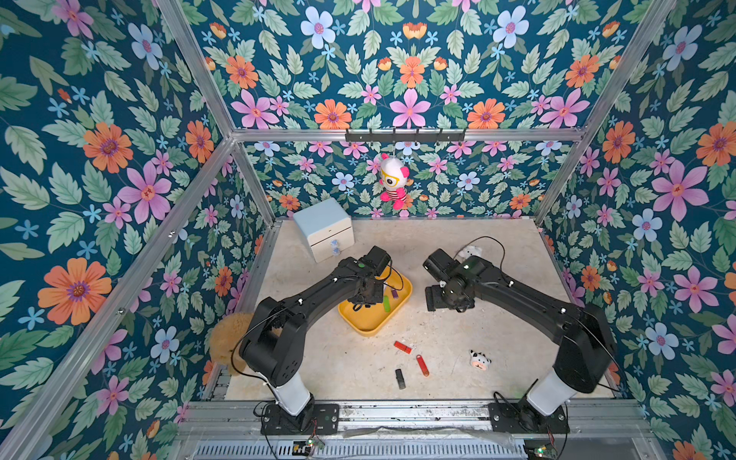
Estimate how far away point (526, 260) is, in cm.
110.0
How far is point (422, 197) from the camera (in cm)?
118.5
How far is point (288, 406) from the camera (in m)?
0.603
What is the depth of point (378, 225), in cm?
121.6
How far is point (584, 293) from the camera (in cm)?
99.3
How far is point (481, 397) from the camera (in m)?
0.791
